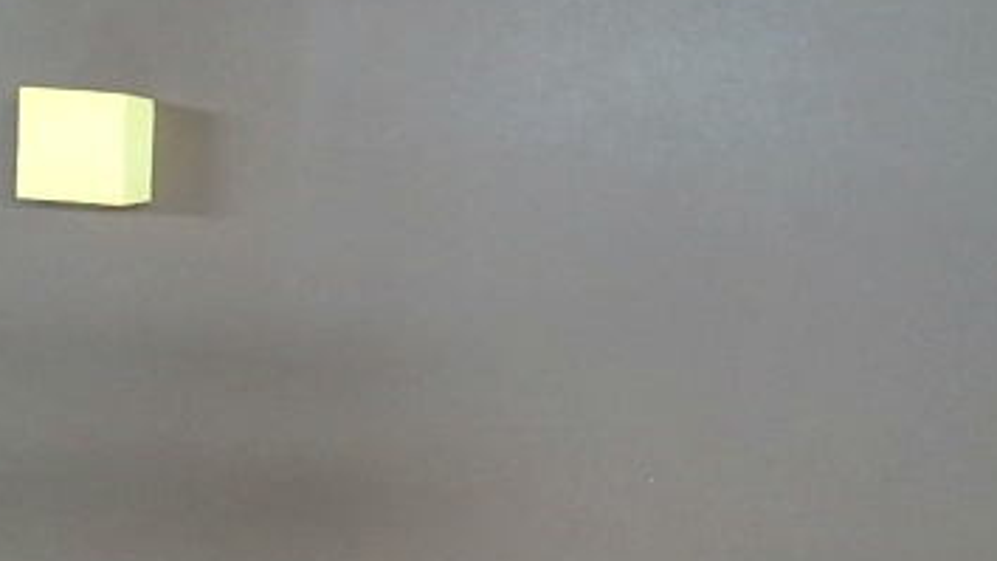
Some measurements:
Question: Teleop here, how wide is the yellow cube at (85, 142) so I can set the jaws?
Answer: roughly 7.2 cm

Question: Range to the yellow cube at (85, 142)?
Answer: roughly 60.8 cm

